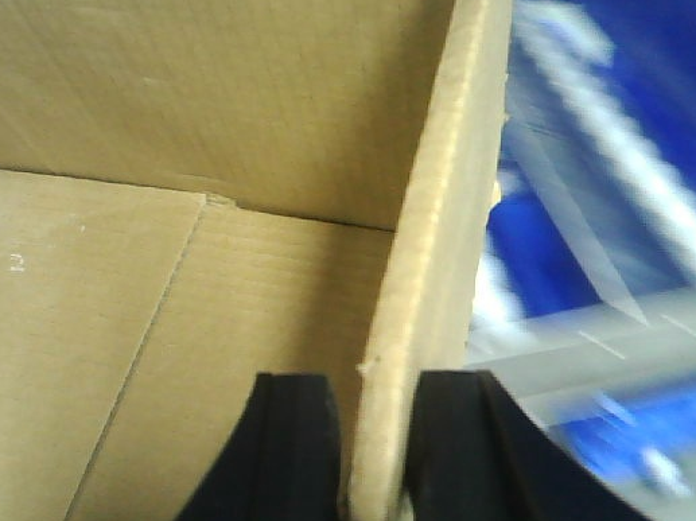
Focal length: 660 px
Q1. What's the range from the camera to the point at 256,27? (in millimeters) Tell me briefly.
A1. The estimated depth of the point at 256,27 from the camera is 246 millimeters.

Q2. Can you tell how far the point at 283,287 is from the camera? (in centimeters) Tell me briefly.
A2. From the viewpoint of this photo, the point at 283,287 is 32.8 centimeters away.

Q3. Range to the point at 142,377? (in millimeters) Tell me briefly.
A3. The point at 142,377 sits 327 millimeters from the camera.

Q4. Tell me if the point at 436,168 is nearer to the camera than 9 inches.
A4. Yes.

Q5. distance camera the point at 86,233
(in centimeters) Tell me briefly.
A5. The distance between the lens and the point at 86,233 is 36.0 centimeters.

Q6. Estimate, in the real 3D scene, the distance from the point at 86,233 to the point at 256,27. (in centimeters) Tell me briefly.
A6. As the crow flies, the point at 86,233 to the point at 256,27 is 17.1 centimeters.

